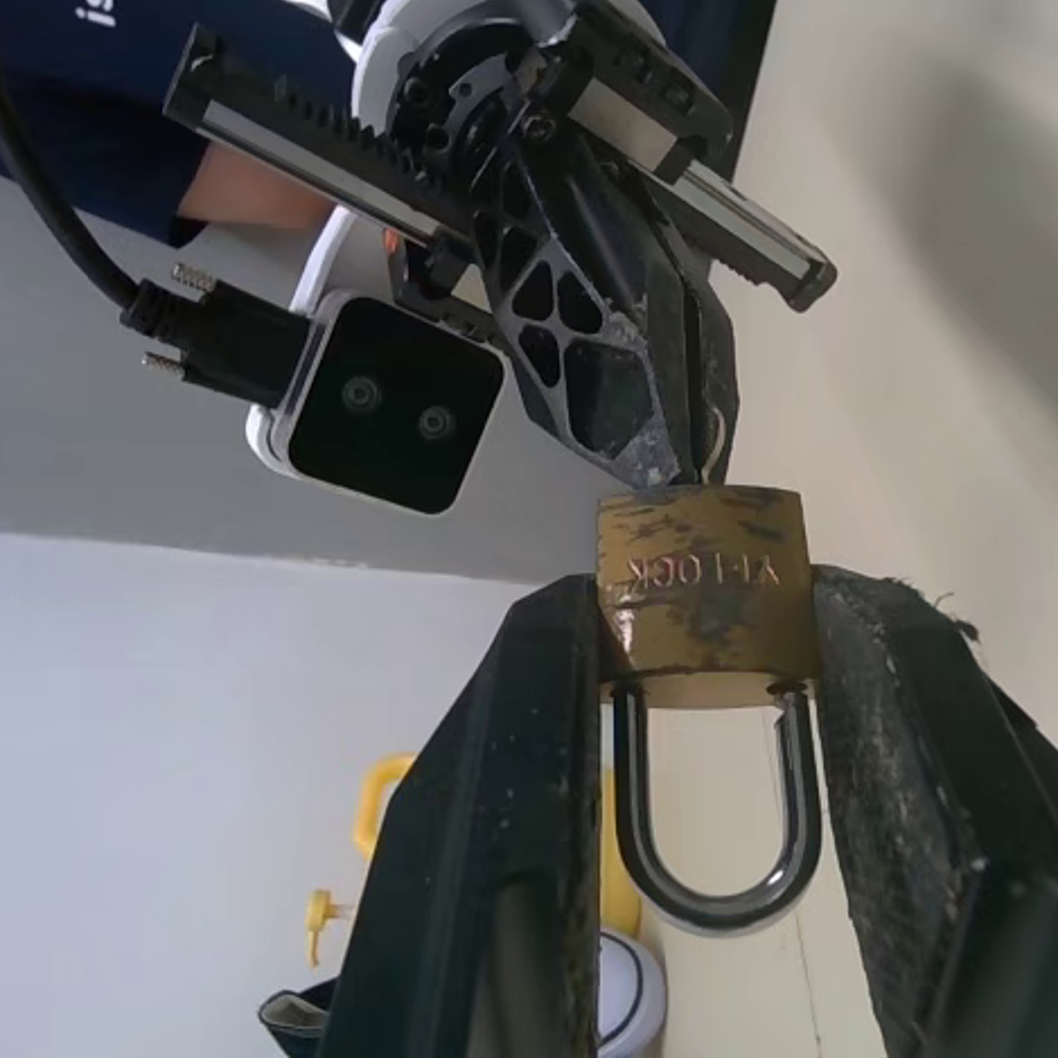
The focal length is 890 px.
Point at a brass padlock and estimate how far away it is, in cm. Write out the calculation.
Position in the image: (707, 583)
Opposite edges: (700, 485), (727, 931)
Size in the image = sqrt((727 - 700)**2 + (931 - 485)**2) = 447 px
True size ~ 4.7 cm
Depth = focal length * true size / size in the image = 890 * 4.7 / 447 = 9.4 cm
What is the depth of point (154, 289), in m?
0.159
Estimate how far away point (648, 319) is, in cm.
11.0
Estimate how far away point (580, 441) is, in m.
0.126
